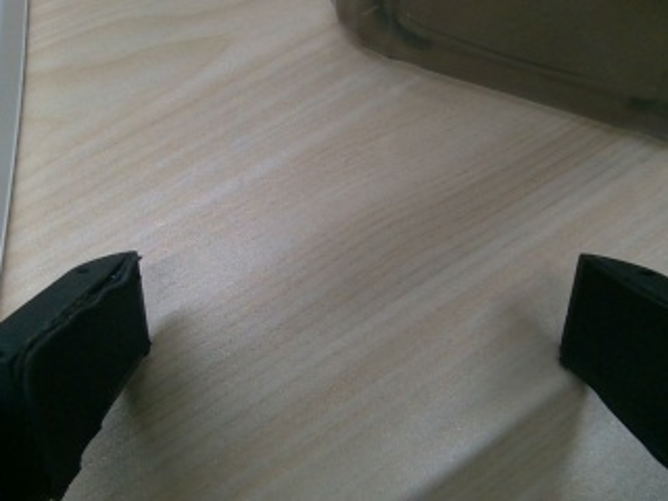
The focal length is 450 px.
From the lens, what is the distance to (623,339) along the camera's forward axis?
7.8 centimetres

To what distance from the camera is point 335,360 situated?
0.336 feet

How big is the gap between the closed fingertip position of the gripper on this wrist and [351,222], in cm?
1.5

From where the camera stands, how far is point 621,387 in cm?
7.9

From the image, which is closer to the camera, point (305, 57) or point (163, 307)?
point (163, 307)

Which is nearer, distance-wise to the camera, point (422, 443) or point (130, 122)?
point (422, 443)

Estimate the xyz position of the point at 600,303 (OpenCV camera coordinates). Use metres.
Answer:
(0.047, 0.009, 0.082)

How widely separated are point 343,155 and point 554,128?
6.2 centimetres

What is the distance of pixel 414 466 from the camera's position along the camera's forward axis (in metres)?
0.09

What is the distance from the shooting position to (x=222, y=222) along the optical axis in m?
0.12

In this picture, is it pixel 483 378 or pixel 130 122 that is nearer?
pixel 483 378

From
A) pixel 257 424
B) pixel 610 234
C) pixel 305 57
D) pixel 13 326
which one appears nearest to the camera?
pixel 13 326

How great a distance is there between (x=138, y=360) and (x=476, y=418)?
73 millimetres

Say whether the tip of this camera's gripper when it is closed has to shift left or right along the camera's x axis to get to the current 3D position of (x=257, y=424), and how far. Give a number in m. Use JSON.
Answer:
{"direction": "left", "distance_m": 0.021}

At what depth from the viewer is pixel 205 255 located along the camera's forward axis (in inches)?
4.39

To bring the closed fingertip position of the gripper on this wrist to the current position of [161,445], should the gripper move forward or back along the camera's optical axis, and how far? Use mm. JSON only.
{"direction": "back", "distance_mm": 21}

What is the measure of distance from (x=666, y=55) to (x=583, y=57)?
0.03 m

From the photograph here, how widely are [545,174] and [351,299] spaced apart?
65mm

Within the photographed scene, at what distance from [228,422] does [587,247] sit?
9.7cm

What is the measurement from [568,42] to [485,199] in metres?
0.07

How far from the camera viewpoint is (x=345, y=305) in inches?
4.24

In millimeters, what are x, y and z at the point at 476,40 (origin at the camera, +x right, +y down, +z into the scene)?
(46, -67, 147)

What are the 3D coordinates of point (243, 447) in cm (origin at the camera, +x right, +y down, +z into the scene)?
(-1.9, 4.1, 9.4)

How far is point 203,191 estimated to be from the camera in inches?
4.68

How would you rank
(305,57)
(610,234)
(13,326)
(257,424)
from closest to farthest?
(13,326), (257,424), (610,234), (305,57)

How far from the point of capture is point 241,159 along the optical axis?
0.12 m

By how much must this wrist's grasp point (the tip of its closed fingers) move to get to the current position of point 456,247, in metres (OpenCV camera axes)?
(0.026, -0.008, 0.002)
